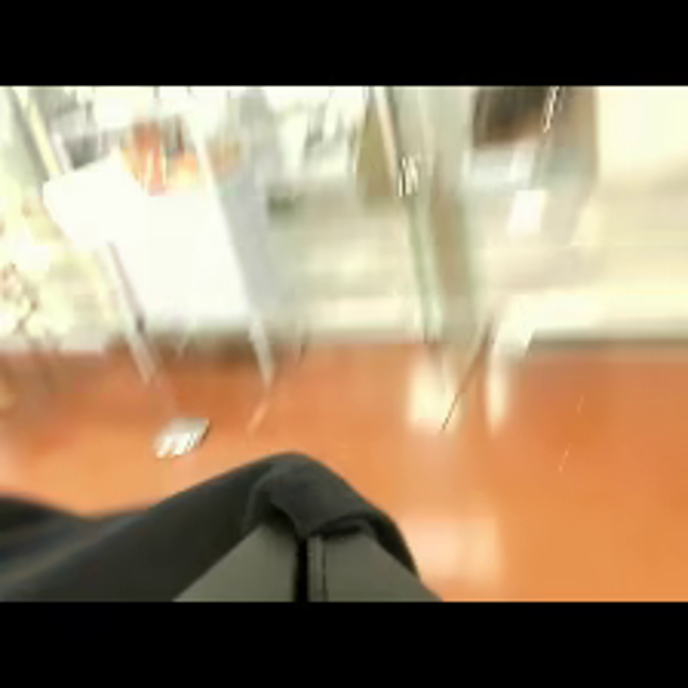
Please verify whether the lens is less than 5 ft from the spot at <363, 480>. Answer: No
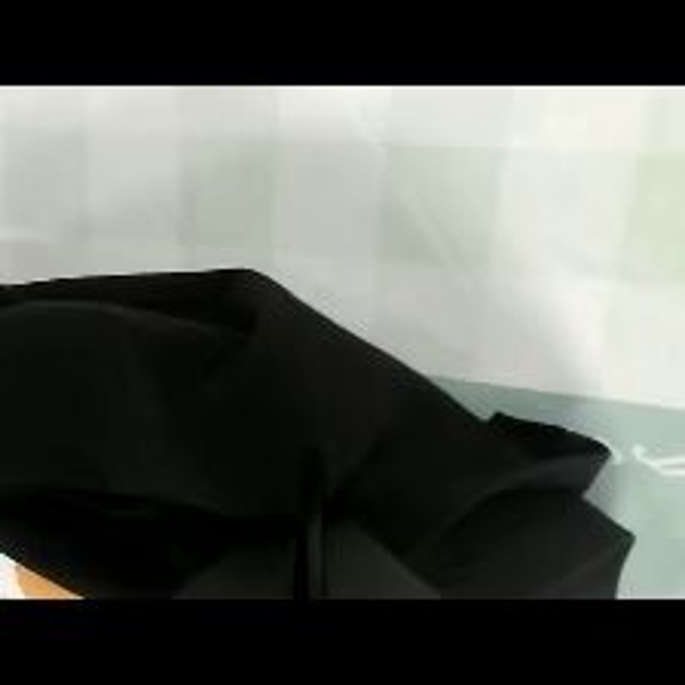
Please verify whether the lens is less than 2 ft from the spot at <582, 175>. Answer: Yes
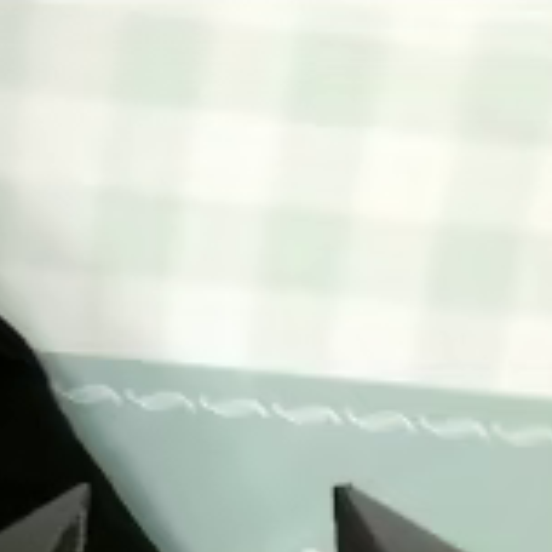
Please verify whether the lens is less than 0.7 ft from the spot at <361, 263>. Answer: No
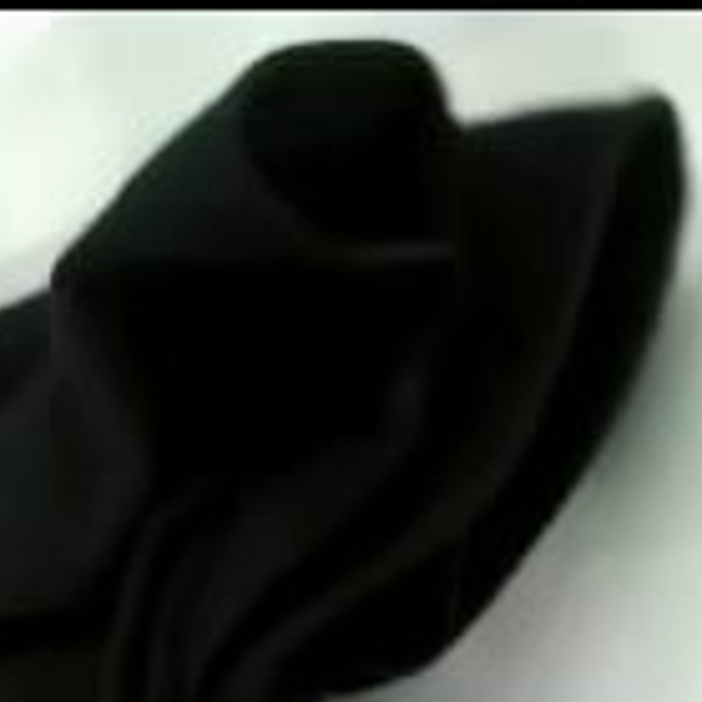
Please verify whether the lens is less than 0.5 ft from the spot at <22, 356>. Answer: No
